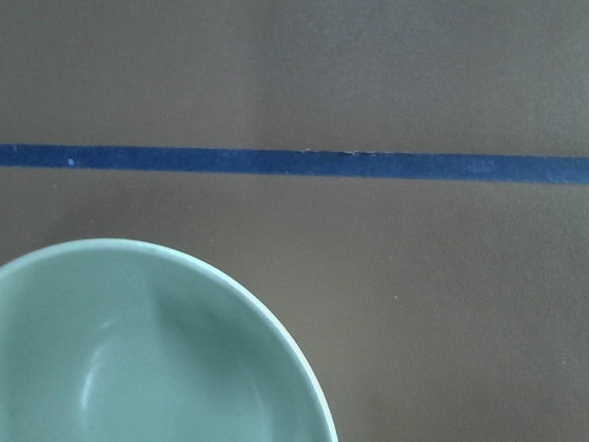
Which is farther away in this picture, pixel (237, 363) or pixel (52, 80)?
Looks like pixel (52, 80).

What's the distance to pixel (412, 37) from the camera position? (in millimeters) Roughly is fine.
Estimated at 189 millimetres.

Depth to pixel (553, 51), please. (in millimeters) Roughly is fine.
Pixel (553, 51) sits about 182 millimetres away.

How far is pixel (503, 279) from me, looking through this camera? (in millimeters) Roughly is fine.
Approximately 177 millimetres.

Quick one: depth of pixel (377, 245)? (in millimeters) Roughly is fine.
About 183 millimetres from the camera.

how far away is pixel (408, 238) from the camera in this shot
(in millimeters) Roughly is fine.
It's roughly 182 millimetres from the lens.

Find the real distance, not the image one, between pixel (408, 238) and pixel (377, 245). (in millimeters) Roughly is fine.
Around 12 millimetres, point to point.

